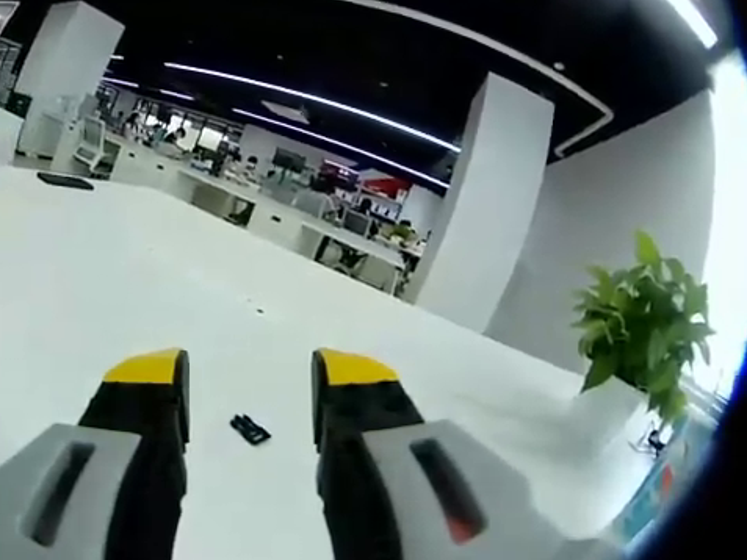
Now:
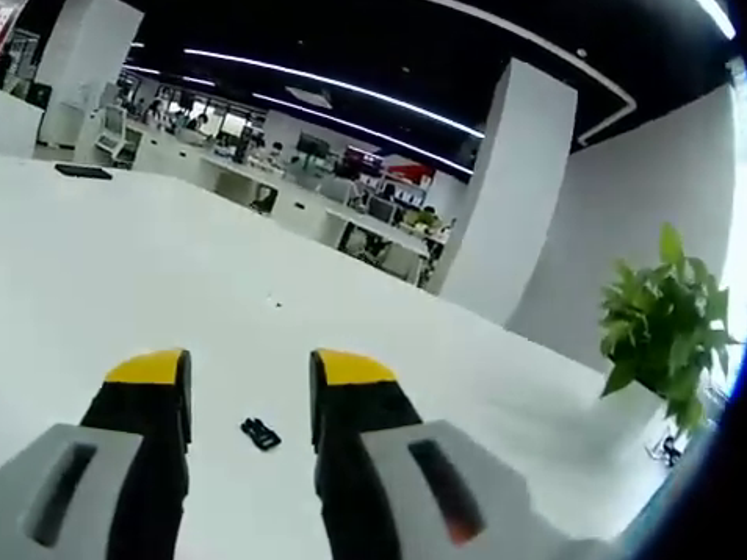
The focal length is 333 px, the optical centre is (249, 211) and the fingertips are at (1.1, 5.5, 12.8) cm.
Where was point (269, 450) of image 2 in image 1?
[259, 445]
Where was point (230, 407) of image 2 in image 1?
[220, 404]
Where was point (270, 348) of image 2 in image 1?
[256, 350]
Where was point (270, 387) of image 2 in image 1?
[260, 386]
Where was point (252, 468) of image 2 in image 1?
[245, 463]
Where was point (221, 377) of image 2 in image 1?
[213, 378]
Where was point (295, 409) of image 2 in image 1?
[289, 408]
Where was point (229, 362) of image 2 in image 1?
[218, 363]
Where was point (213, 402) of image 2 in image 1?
[206, 400]
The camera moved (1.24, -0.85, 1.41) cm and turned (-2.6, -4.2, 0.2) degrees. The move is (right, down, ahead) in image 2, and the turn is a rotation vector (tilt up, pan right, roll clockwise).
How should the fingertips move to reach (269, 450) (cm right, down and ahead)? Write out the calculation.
Match in image 1: (259, 445)
Lens distortion: too large to triangulate
Depth by eye ~ 20.9 cm
Right of the camera ~ 1.5 cm
Down from the camera ~ 18.5 cm
From the fingertips = (right, down, depth) - fingertips = (1.5, 18.5, 20.9) - (1.1, 5.5, 12.8) = (0.4, 13.0, 8.1) cm
Is that point where the fingertips would close? no
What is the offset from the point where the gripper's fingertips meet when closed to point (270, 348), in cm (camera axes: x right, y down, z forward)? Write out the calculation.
Match in image 1: (256, 350)
Lens distortion: too large to triangulate
Depth by eye ~ 36.2 cm
Right of the camera ~ 2.4 cm
Down from the camera ~ 15.8 cm
From the fingertips = (right, down, depth) - fingertips = (2.4, 15.8, 36.2) - (1.1, 5.5, 12.8) = (1.3, 10.3, 23.4) cm
Is that point where the fingertips would close? no
